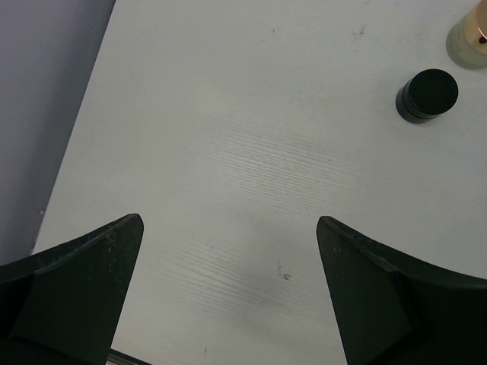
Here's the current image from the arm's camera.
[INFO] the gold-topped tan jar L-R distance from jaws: Right 0.218 meters
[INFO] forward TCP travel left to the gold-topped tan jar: 0.205 meters
